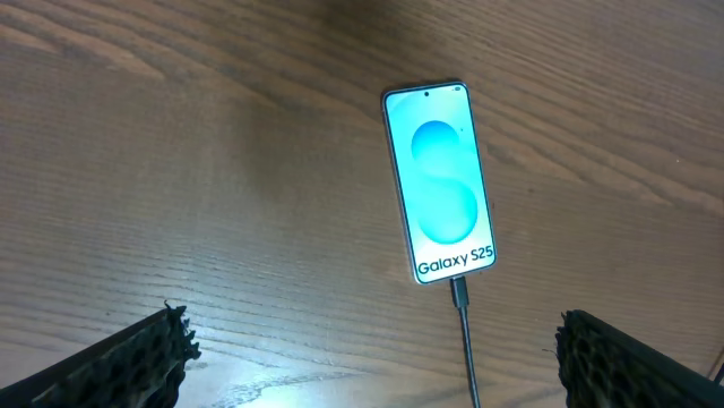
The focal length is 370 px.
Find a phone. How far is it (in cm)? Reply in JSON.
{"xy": [428, 109], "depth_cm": 27.4}
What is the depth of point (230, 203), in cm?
24.8
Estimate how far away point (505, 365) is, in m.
0.305
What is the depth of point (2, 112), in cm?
21.5
